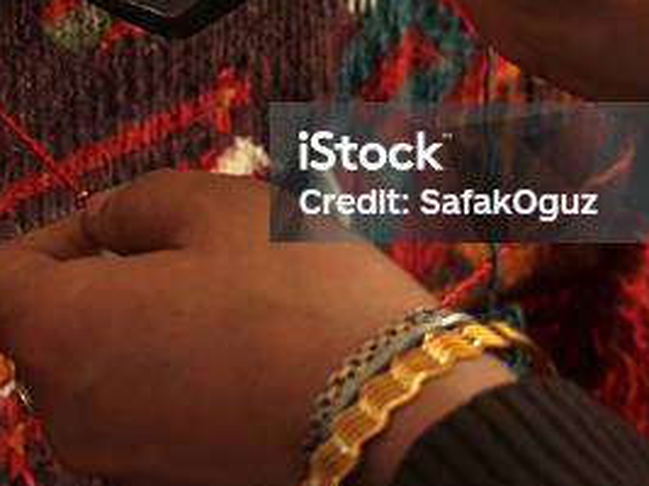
**Question:** Can you tell how far the beaded bracelet @ (373, 365) is from the camera in cm?
**Answer:** 60.3

**Question:** In the real world, how wide is the beaded bracelet @ (373, 365) in cm?
**Answer:** 0.8

